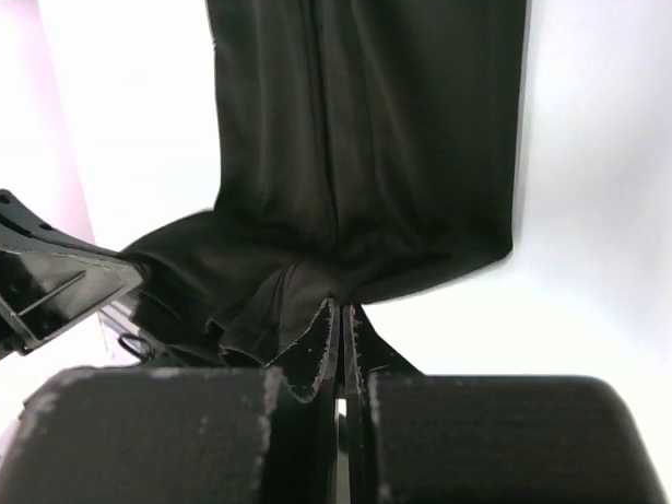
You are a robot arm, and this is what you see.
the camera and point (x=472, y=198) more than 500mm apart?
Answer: no
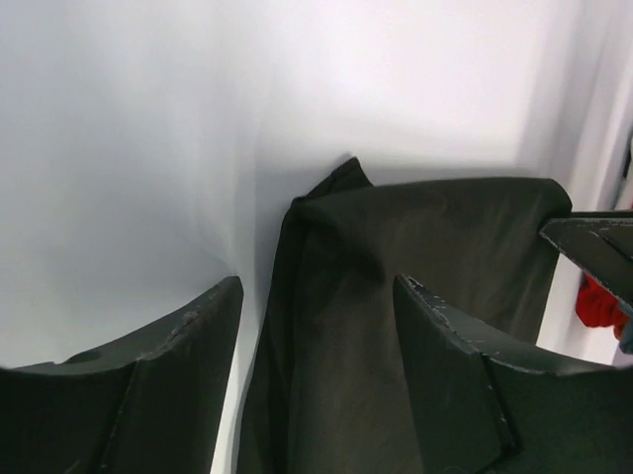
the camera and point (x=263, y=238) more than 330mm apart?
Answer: no
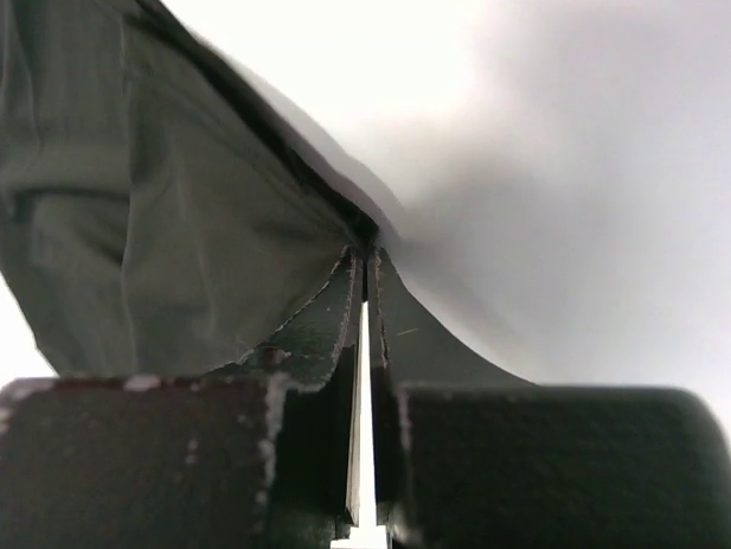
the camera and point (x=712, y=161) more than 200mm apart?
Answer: no
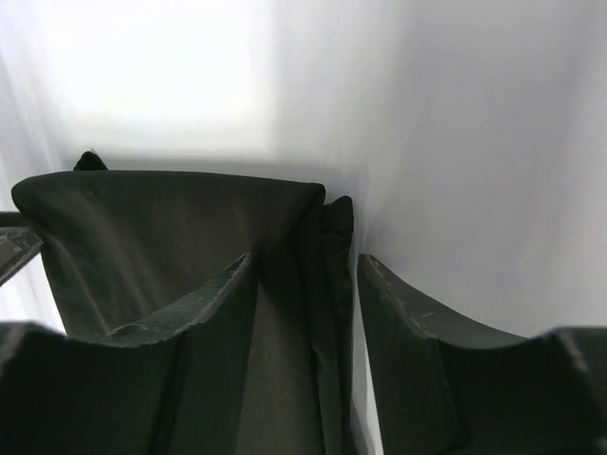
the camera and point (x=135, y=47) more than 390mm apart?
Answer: no
